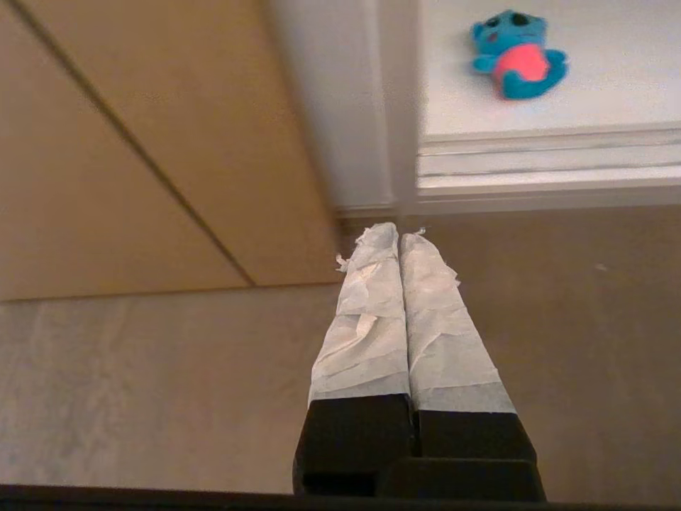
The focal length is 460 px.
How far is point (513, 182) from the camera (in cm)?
71.5
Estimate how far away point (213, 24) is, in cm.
31.1
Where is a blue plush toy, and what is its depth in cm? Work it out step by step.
Location: (524, 66)
Edges: (484, 73), (545, 36)
Apparent span = sqrt((545 - 484)^2 + (73 - 36)^2) = 71 px
True span: about 11.2 cm
Distance from the camera = focal length * true span / apparent span = 460 * 11.2 / 71 = 72.6 cm
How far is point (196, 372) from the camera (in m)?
0.714
